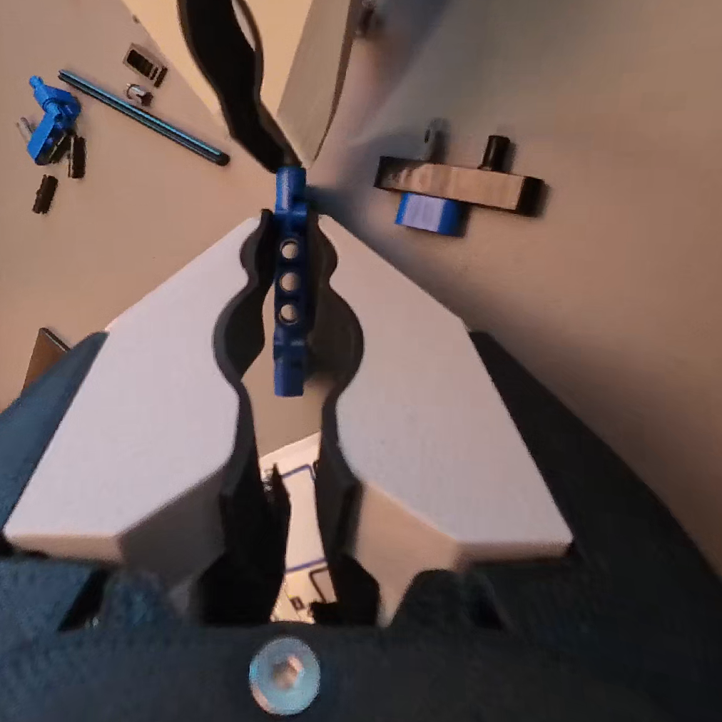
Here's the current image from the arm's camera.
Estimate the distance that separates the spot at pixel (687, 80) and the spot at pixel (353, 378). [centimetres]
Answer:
9.0
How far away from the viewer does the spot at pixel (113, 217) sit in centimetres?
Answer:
19.4
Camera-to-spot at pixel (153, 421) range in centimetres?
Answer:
7.7
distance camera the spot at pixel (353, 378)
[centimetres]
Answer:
8.7
